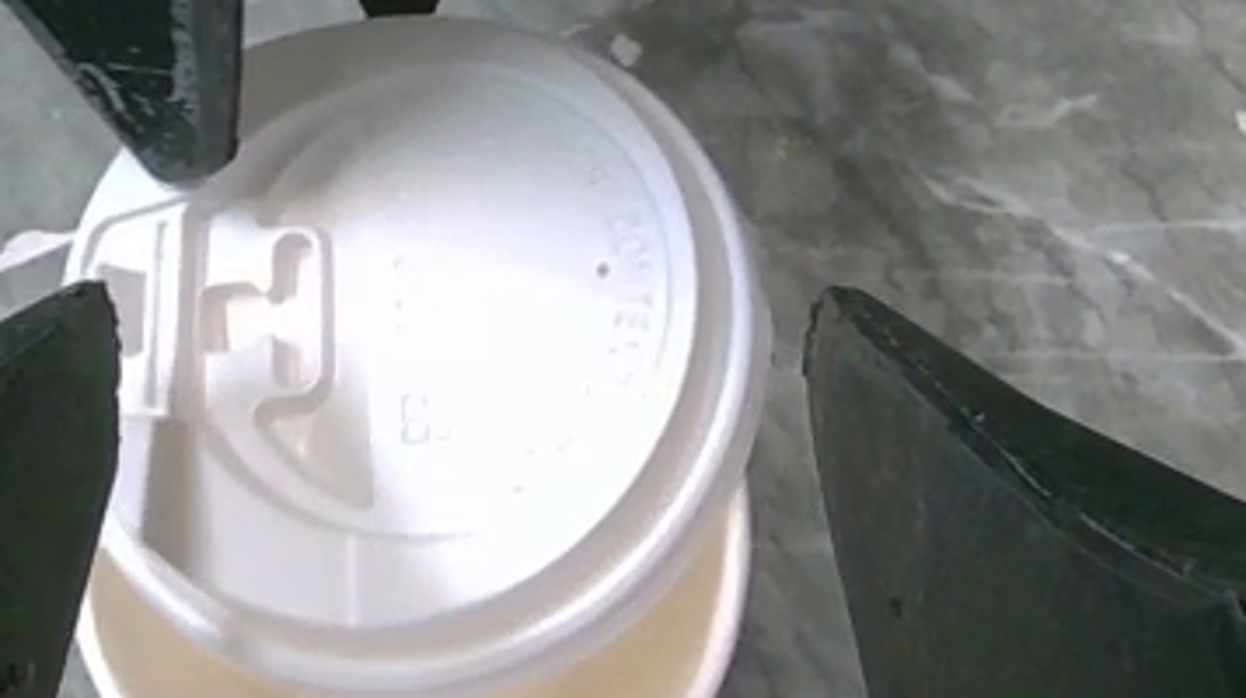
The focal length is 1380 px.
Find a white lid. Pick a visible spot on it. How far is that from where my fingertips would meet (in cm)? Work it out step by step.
Where the fingertips would meet: at (461, 320), depth ≈ 14.9 cm
White lid: at (441, 347), depth ≈ 16.2 cm
Forward = object depth − fingertip depth = 16.2 − 14.9 = 1.3 cm
Right of the fingertips ≈ -0.3 cm
Down from the fingertips ≈ 0.5 cm
Distance = √(forward² + right² + down²) = √(1.3² + (-0.3)² + 0.5²) = 1.4 cm
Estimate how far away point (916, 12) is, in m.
0.28
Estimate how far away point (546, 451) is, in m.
0.15
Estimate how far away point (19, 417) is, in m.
0.12
